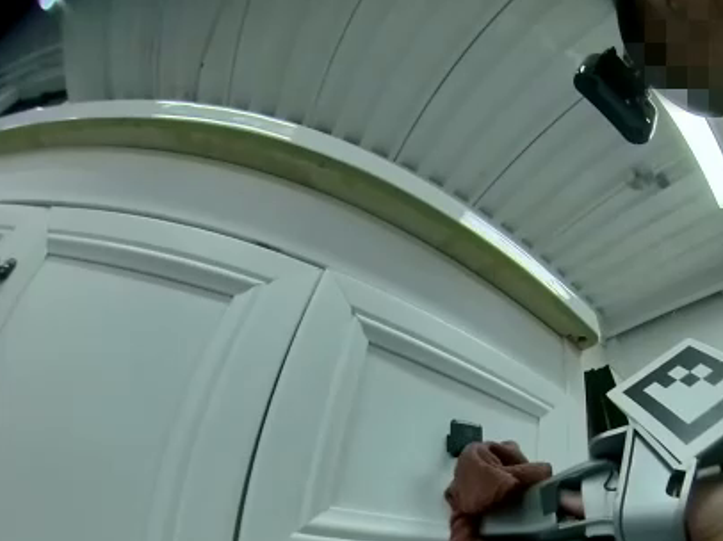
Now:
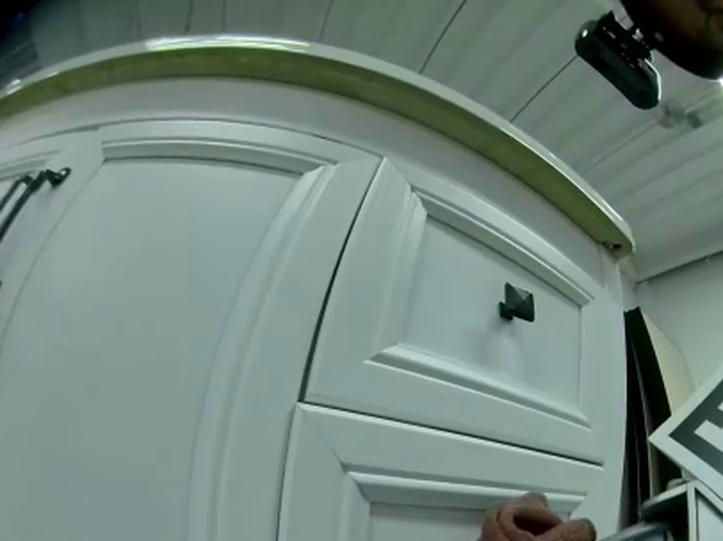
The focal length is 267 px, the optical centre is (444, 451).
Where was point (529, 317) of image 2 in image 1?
hidden
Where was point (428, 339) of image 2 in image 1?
[363, 495]
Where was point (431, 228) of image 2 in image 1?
[373, 358]
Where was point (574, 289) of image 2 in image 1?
[531, 401]
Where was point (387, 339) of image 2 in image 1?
[317, 505]
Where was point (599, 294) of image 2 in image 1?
[560, 400]
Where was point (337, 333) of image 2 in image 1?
[263, 505]
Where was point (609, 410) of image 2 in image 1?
hidden
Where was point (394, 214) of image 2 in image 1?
[329, 348]
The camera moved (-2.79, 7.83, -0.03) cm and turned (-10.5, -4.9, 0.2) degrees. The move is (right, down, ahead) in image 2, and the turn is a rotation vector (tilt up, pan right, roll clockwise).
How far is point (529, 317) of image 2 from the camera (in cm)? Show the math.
In image 1: hidden, so can't triangulate
Depth ≈ 20.6 cm
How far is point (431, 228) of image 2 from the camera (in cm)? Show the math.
In image 1: (373, 358)
Lens distortion: too large to triangulate
Depth ≈ 18.4 cm
